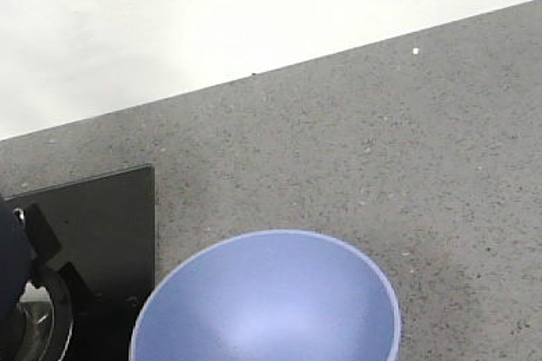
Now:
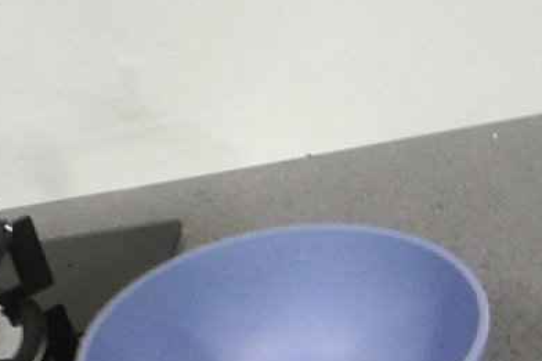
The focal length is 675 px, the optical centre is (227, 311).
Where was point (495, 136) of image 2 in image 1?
[416, 52]
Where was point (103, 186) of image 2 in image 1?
[68, 116]
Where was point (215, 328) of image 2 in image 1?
[211, 309]
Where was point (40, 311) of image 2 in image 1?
[58, 276]
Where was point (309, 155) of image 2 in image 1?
[254, 74]
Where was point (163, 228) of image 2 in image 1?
[138, 173]
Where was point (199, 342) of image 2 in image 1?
[201, 321]
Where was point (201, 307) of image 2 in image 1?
[200, 296]
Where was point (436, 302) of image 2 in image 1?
[368, 295]
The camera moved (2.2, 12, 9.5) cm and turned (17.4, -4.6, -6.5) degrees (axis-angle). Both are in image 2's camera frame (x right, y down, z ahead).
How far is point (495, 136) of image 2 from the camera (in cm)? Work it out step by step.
Match in image 1: (416, 52)
Lens distortion: small
Corrected for the turn = (416, 52) rotated by (-17.4, 4.6, 6.5) degrees = (479, 289)
Parallax in y = 289 − 136 = 153 px
Pixels from centre = 289 − 311 = -22 px
Depth = (focal length × move down − pixels from centre × move ahead) ÷ parallax = (675 × 12 − (-22) × 9.5) ÷ 153 = (8100 − (-209)) ÷ 153 = 8309 ÷ 153 = 54.3 cm
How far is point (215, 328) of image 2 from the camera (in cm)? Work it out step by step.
Match in image 1: (211, 309)
Lens distortion: small
Corrected for the turn = (211, 309) rotated by (-17.4, 4.6, 6.5) degrees = (254, 521)
Parallax in y = 521 − 328 = 193 px
Pixels from centre = 521 − 311 = 210 px
Depth = (focal length × move down − pixels from centre × move ahead) ÷ parallax = (675 × 12 − 210 × 9.5) ÷ 193 = (8100 − 1995) ÷ 193 = 6105 ÷ 193 = 31.6 cm
